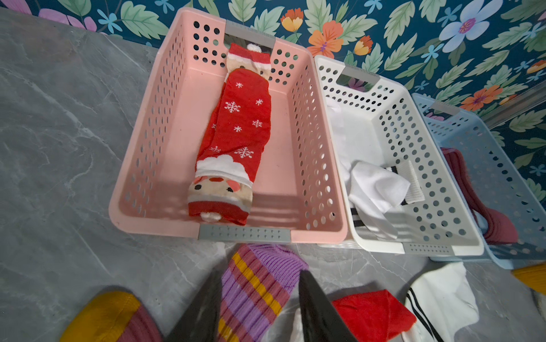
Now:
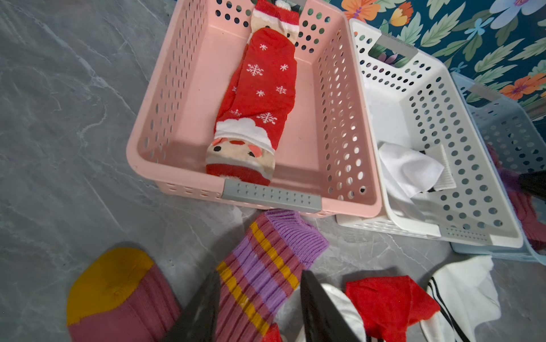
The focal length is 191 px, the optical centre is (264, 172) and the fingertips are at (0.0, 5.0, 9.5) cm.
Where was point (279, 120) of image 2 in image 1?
[255, 154]
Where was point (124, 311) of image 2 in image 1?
out of view
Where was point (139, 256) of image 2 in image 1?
[126, 298]
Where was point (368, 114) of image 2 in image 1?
[334, 143]
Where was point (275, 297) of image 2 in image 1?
[258, 325]
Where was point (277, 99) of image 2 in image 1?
[253, 133]
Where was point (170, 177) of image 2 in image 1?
[150, 228]
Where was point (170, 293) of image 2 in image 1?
[157, 333]
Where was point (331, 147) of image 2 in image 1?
[306, 174]
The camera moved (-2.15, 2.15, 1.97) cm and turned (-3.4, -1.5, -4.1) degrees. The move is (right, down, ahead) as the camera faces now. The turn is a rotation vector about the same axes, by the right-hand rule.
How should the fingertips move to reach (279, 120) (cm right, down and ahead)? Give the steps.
Match in image 1: (255, 154)
Lens distortion: small, but non-square pixels can throw off triangulation
Estimated depth ≈ 24.2 cm
Right of the camera ≈ 1.9 cm
Down from the camera ≈ -6.1 cm
Offset = (right, down, depth) - fingertips = (1.9, -6.1, 24.2) - (0.0, 5.0, 9.5) = (1.9, -11.1, 14.7) cm
Would the fingertips close on that exact spot? no
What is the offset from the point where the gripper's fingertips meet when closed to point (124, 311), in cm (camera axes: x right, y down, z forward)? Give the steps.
Match in image 1: out of view, so can't triangulate
Estimated depth ≈ 14.7 cm
Right of the camera ≈ -10.8 cm
Down from the camera ≈ 10.1 cm
Offset = (right, down, depth) - fingertips = (-10.8, 10.1, 14.7) - (0.0, 5.0, 9.5) = (-10.8, 5.1, 5.2) cm
Would the fingertips close on that exact spot? no
